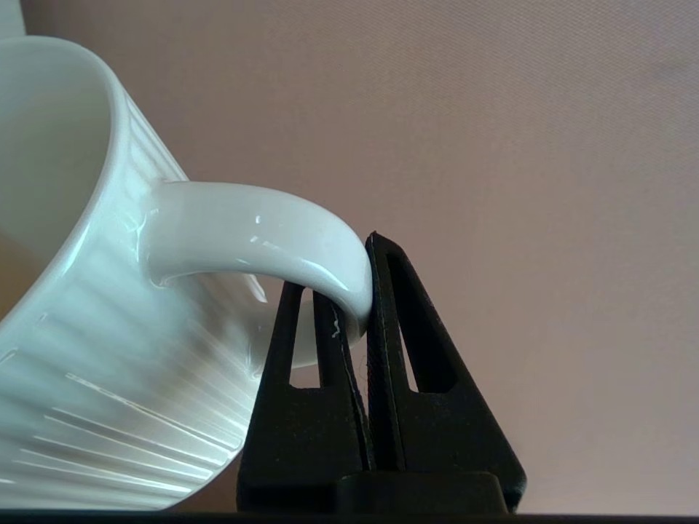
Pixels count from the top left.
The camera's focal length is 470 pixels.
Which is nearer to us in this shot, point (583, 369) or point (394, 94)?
point (394, 94)

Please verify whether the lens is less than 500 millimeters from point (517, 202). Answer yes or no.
yes

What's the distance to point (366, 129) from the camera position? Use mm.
270 millimeters

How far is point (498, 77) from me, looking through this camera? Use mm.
233 millimeters

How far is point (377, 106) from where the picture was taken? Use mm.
259 millimeters

